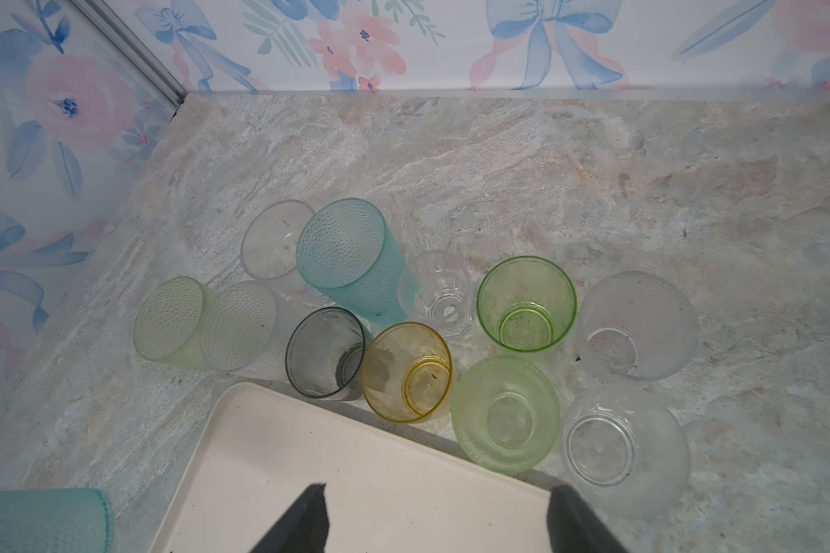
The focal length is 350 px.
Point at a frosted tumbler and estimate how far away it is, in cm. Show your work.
Position in the image: (349, 257)
Edges: (307, 225), (398, 280)
Size in the image = √((398 − 307)² + (280 − 225)²) = 106 px
Physical size ≈ 8.9 cm
Distance = focal length × physical size / size in the image = 350 × 8.9 / 106 = 29.4 cm
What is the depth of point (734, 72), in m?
0.38
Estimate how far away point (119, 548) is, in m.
0.36
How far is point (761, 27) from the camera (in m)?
0.34
